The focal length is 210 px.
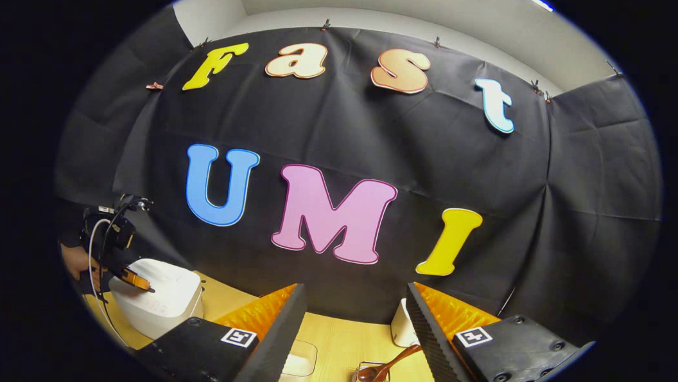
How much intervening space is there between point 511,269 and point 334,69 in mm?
1113

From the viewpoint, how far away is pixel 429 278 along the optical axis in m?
0.639

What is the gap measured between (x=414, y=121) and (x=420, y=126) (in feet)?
0.087

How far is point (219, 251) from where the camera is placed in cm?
66.7

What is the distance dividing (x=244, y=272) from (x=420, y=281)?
66.6 centimetres

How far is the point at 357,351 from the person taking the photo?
0.475m

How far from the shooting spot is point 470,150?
1.933ft

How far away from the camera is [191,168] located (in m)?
0.617

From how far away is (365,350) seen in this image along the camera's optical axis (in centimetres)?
48.4

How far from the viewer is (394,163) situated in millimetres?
615

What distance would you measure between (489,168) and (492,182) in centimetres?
5.7

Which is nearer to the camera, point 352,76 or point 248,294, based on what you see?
point 352,76

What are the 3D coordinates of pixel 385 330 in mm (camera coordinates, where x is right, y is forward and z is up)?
(175, 624, -630)

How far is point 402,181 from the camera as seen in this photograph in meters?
0.615

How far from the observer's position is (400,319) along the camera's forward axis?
1.845 feet

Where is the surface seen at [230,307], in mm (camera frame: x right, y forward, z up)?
(-429, 593, -498)

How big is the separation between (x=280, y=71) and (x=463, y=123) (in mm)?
685

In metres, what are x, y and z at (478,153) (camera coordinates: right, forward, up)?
(0.483, 0.586, 0.155)

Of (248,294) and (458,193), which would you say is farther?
(248,294)

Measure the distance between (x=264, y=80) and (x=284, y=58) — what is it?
131 mm
